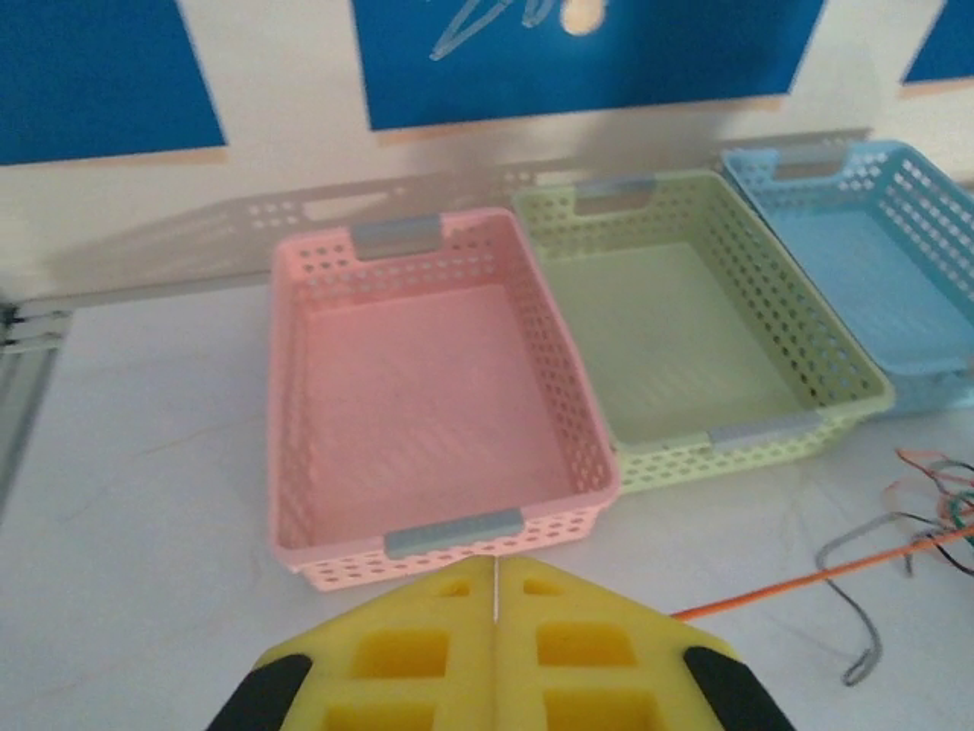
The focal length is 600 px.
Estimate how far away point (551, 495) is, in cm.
44.0
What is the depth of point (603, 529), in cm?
42.8
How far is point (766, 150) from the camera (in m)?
0.598
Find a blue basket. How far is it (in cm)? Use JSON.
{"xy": [877, 227], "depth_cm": 65.0}
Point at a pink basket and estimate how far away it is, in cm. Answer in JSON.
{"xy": [437, 437], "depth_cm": 47.2}
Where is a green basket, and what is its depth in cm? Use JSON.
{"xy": [725, 369], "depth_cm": 52.1}
